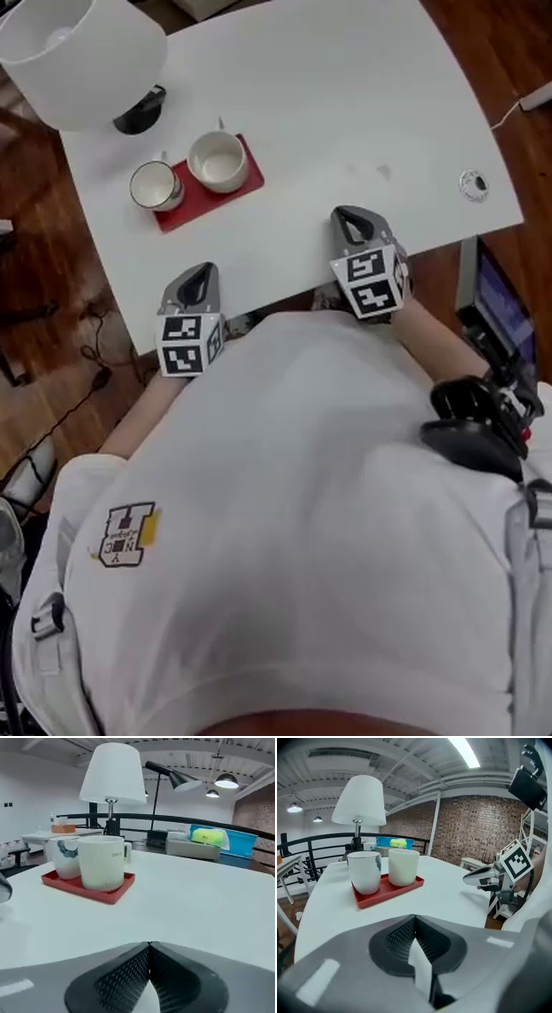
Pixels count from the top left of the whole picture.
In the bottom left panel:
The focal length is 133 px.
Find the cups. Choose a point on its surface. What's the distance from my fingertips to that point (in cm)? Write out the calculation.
Where the fingertips would meet: at (141, 939), depth: about 10.7 cm
Cups: at (102, 863), depth: about 22.0 cm
Forward = object depth - fingertip depth = 22.0 - 10.7 = 11.3 cm
Right of the fingertips: about -7.3 cm
Down from the fingertips: about -7.5 cm
Distance = sqrt(forward^2 + right^2 + down^2) = sqrt(11.3^2 + (-7.3)^2 + (-7.5)^2) = 15.4 cm
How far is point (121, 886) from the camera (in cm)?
24.9
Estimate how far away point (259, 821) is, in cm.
301.7
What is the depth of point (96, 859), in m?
0.21
